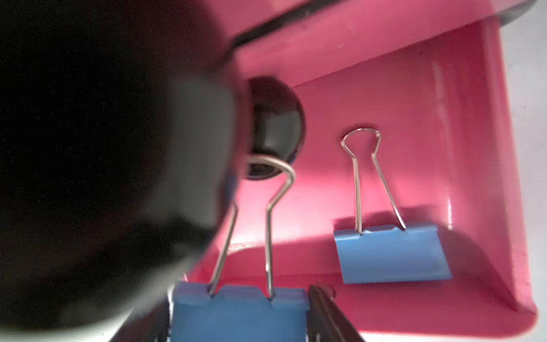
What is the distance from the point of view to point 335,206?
0.166m

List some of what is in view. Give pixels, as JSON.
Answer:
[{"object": "blue binder clip", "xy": [238, 329]}]

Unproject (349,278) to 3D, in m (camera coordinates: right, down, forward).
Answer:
(0.044, 0.060, 0.156)

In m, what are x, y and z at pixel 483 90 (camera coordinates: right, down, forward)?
(0.095, -0.035, 0.126)

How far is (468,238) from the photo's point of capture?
0.482ft

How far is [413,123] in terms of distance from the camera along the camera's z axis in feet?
0.480

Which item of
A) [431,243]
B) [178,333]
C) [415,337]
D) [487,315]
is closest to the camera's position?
[178,333]

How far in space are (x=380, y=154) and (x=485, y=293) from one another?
3.07 inches

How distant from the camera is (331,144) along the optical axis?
0.526 feet

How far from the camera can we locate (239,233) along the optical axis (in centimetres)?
18.4

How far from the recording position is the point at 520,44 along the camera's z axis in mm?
137

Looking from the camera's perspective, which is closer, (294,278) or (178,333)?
(178,333)

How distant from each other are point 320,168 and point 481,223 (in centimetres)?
8.1

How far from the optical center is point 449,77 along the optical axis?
0.451 feet

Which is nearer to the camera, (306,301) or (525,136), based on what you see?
(306,301)

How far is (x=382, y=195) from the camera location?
0.160 m

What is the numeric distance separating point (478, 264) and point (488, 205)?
0.032m

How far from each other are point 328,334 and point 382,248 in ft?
0.282
